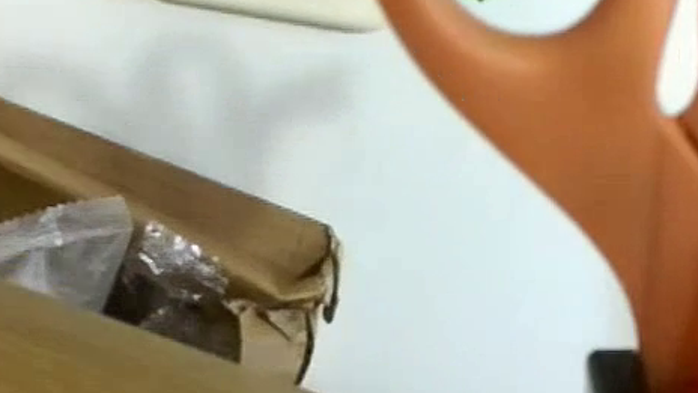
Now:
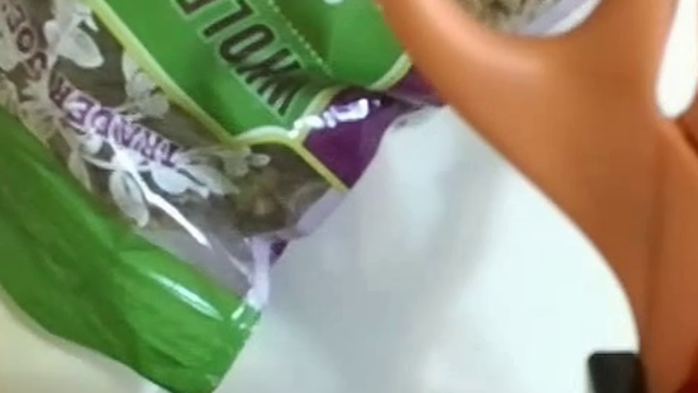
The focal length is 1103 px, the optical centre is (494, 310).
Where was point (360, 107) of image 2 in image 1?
out of view
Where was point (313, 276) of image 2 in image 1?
out of view
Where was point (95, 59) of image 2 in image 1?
out of view
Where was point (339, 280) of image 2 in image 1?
out of view
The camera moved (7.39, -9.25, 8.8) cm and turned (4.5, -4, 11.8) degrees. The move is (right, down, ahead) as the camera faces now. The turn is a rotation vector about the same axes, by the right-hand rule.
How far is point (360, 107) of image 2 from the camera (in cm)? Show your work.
Match in image 1: out of view, so can't triangulate
Depth by eye: about 26.5 cm
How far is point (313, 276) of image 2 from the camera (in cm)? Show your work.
Match in image 1: out of view, so can't triangulate
Depth by eye: about 29.5 cm
